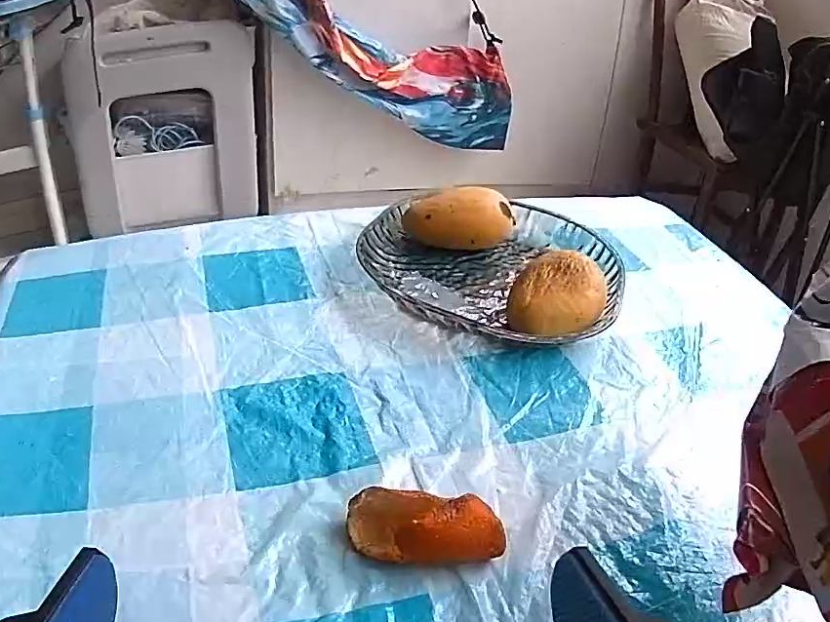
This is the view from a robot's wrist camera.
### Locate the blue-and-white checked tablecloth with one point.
<235, 442>

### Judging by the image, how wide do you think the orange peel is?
About 2.3 cm, judging by the image.

